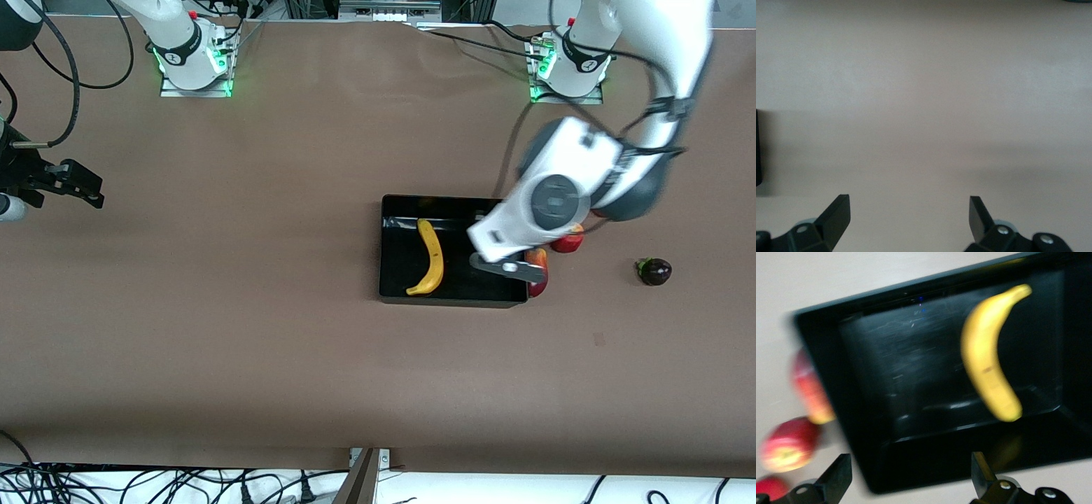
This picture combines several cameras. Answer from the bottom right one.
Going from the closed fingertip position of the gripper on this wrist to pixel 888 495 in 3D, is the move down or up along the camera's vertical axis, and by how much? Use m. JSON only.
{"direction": "down", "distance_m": 0.087}

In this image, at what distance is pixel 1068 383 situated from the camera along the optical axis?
0.296 m

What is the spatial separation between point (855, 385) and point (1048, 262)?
0.969 feet

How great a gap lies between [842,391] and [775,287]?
16.8 centimetres

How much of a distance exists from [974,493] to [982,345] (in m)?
0.307

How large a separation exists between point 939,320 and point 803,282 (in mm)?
187

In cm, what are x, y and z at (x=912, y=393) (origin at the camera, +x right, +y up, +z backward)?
(-2.1, -2.1, -32.1)

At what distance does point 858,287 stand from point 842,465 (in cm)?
22.6

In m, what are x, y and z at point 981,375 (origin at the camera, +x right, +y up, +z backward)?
(0.075, 0.006, -0.275)

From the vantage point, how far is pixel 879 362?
0.303 metres

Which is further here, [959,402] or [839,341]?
[959,402]

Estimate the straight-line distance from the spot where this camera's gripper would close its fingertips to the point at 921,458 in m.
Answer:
0.148

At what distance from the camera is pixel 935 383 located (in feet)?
1.035

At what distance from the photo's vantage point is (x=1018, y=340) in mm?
291

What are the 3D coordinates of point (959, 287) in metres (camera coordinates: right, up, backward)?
(0.044, 0.121, -0.266)

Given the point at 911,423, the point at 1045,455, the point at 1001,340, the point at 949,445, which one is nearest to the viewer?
the point at 1045,455

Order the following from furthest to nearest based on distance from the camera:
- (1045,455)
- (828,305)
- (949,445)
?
1. (949,445)
2. (1045,455)
3. (828,305)

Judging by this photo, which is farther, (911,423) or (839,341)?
(911,423)

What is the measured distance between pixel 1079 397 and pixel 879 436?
301 millimetres

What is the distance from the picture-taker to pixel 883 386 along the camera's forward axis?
0.317 m

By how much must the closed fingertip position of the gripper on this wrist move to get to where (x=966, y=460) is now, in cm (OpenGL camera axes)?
(6.6, -4.8, -11.3)

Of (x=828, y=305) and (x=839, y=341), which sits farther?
(x=839, y=341)

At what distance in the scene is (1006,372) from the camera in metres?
0.309

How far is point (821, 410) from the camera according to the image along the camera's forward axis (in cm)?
28.0

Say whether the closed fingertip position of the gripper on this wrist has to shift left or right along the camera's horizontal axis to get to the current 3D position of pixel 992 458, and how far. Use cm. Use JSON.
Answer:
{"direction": "right", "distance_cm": 10.0}

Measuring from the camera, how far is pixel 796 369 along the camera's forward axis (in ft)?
0.842

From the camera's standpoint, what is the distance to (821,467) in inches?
15.03
